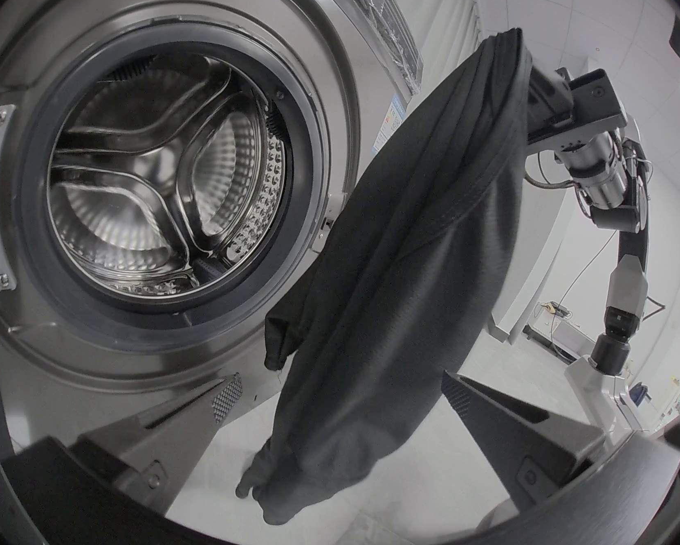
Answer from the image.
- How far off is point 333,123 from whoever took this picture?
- About 23.8 cm.
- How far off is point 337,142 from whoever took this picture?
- About 26.1 cm.
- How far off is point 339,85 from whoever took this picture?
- About 20.5 cm.
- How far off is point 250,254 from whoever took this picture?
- About 33.5 cm.
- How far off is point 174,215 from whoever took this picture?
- About 37.4 cm.
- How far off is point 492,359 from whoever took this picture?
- About 117.9 cm.
